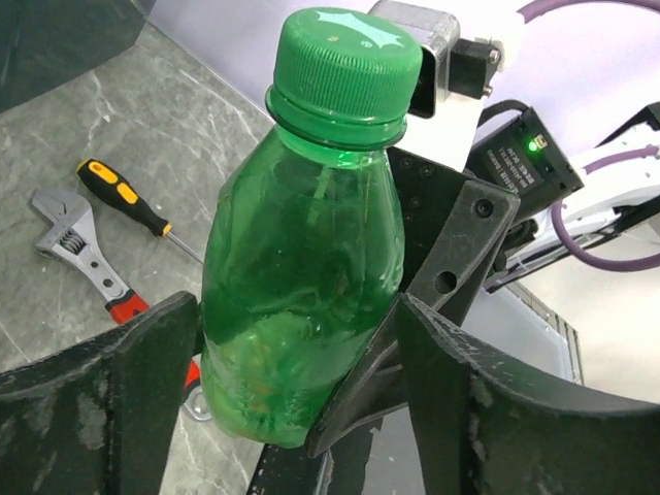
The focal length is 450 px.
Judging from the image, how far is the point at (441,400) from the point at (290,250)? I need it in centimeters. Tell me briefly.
That's roughly 5.1 centimetres.
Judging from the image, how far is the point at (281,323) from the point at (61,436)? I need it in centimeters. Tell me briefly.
That's roughly 6.6 centimetres.
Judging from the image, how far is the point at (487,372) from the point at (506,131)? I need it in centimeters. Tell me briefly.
That's roughly 20.9 centimetres.
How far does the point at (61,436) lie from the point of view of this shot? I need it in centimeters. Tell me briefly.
Roughly 6.9 centimetres.
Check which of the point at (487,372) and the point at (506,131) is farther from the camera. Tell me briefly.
The point at (506,131), by depth.
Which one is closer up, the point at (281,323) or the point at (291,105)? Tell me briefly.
the point at (291,105)
